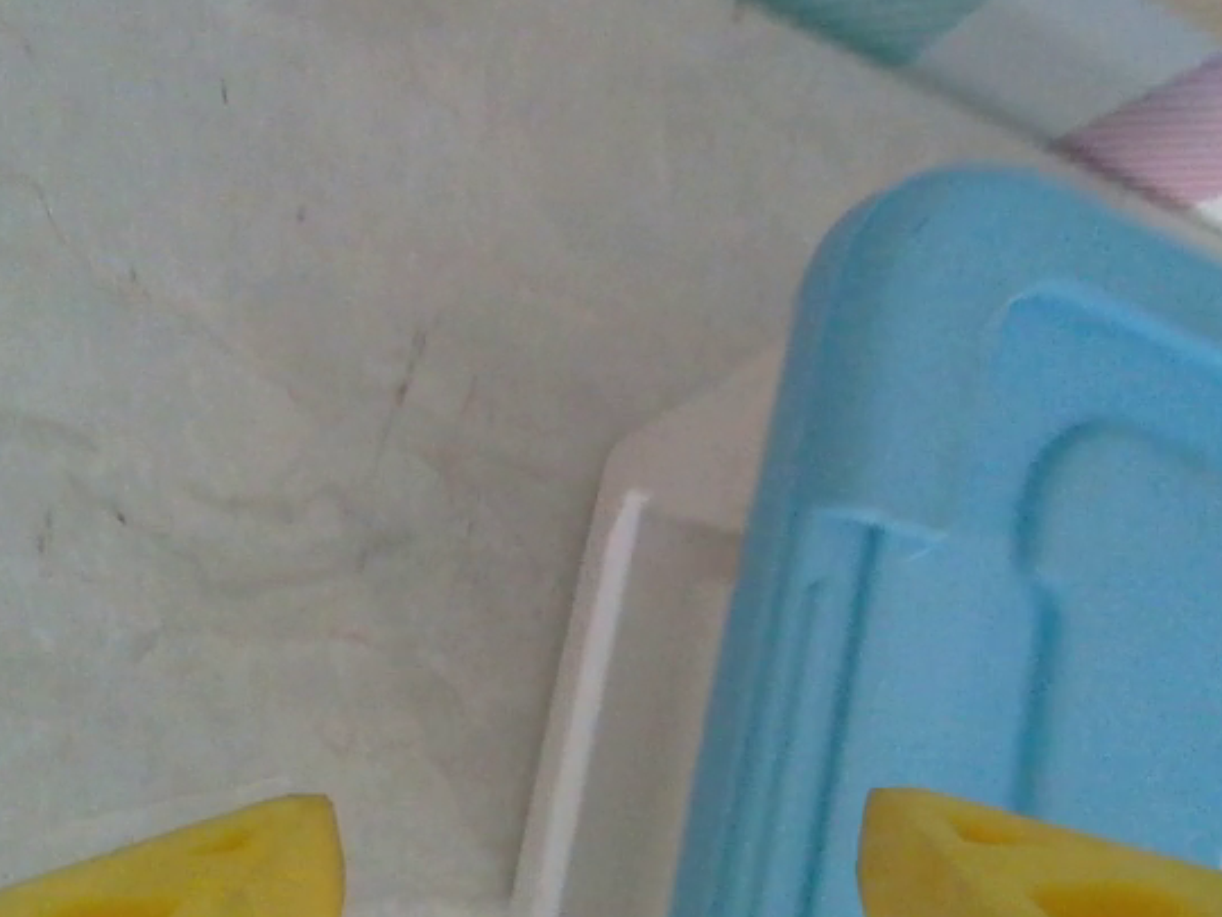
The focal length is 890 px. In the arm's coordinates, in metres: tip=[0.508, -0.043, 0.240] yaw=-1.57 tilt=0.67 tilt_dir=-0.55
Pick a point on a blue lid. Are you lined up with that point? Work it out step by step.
Blue lid: pixel (1035, 589)
Spot straight below the gripper: (345, 674)
Gap right in the image ≈ 0.095 m
Gap up in the image ≈ 0.026 m
Image right, in the arm's axes = (cos(yaw), sin(yaw)) = (cos(-1.57), sin(-1.57)) = (0.001, -1.000)
Image up, in the arm's axes = (-sin(yaw), cos(yaw)) = (1.000, 0.001)
Move = gap right × image right + gap up × image up = 0.095 × (0.001, -1.000) + 0.026 × (1.000, 0.001) = (0.026, -0.095) m
New position = tip + move = (0.508, -0.043) + (0.026, -0.095) = (0.534, -0.138) m
Length of the move = √(0.026² + (-0.095)²) = 0.098 m
Lined up (within 0.02 m)? 0.098 ≥ 0.02, so no
